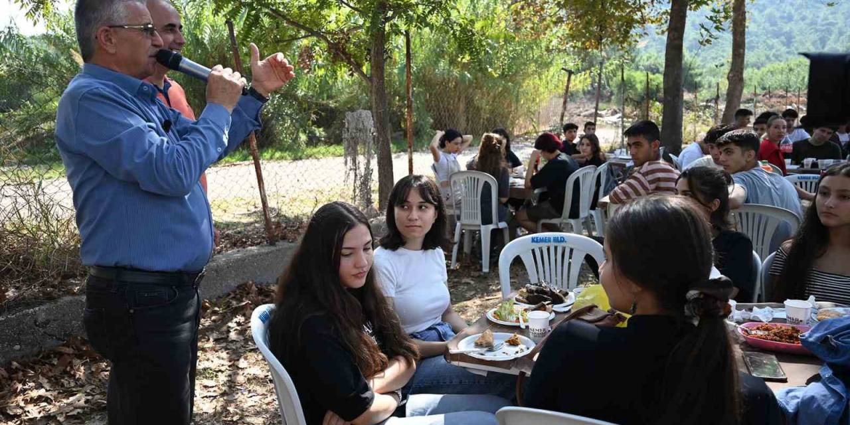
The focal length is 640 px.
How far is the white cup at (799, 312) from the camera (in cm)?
252.1
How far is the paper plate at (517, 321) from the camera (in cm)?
275.4
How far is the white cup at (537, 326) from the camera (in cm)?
259.4
